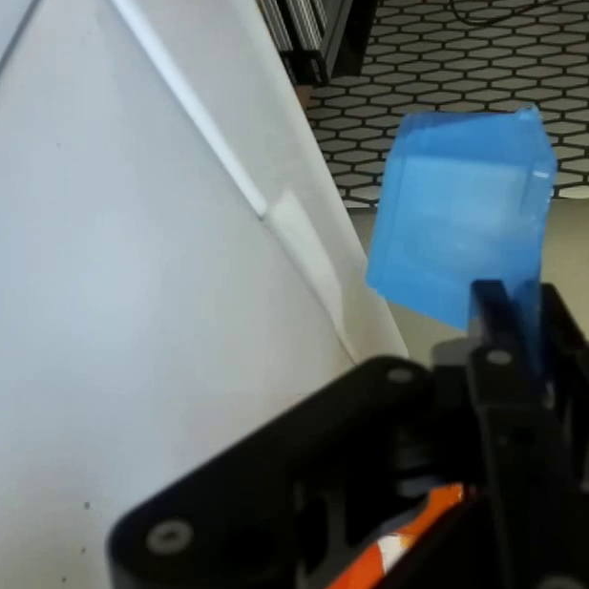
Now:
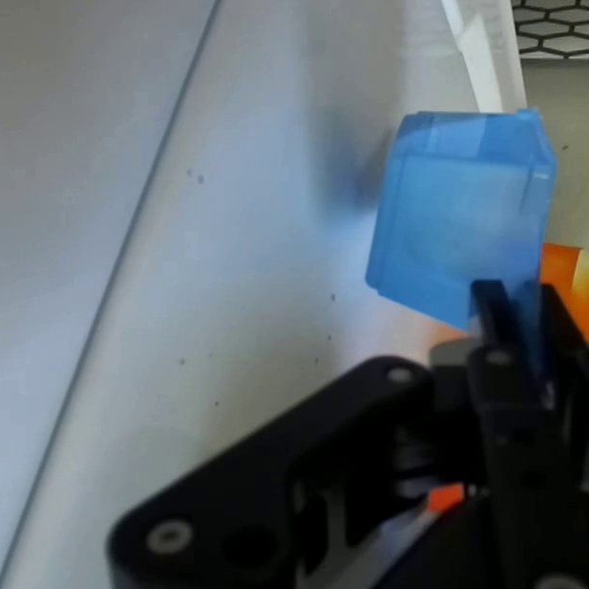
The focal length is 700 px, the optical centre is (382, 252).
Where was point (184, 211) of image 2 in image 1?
out of view
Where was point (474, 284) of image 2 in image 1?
on the gripper
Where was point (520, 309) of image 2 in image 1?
on the gripper
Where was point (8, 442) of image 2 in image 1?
out of view
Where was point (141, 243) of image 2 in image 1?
out of view
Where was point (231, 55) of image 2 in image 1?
out of view
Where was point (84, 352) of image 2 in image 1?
out of view
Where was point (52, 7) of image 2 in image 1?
out of view
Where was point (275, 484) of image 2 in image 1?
on the gripper
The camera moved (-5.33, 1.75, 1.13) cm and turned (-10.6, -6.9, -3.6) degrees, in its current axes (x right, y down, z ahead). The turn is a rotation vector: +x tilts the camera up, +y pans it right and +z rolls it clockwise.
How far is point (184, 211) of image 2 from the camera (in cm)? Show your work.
Same point in image 1: out of view, so can't triangulate
Estimated depth ≈ 16.4 cm
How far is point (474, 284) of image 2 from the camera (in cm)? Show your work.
Same point in image 1: it moves with the camera, so can't triangulate
Estimated depth ≈ 16.5 cm
